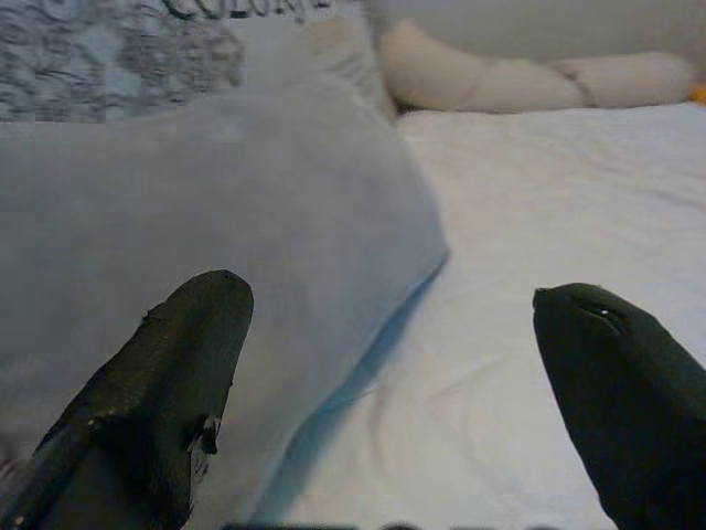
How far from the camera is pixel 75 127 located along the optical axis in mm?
260

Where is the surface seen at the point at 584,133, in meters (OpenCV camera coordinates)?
(0.440, -0.262, 0.887)

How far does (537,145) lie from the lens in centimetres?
85.5

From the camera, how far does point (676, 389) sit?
0.063 metres

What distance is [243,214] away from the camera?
0.897 ft

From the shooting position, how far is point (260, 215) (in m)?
0.282

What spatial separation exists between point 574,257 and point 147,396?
0.528m

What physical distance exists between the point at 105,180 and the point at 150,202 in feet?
0.083

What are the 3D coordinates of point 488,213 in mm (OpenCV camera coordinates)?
(176, -72, 620)

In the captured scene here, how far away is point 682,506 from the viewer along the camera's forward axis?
0.061 m

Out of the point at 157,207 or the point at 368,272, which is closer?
the point at 157,207

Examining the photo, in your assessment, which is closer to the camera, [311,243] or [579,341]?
[579,341]

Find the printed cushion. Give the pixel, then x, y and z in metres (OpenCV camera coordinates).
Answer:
(122, 44), at (-0.172, -0.162, 0.330)

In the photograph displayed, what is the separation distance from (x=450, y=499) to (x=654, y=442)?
0.252 metres

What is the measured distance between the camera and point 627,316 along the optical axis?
76 millimetres

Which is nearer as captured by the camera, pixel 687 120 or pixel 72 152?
pixel 72 152

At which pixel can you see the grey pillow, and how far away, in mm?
[221,253], 255 mm

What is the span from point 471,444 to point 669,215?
0.457m

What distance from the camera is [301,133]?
341 millimetres
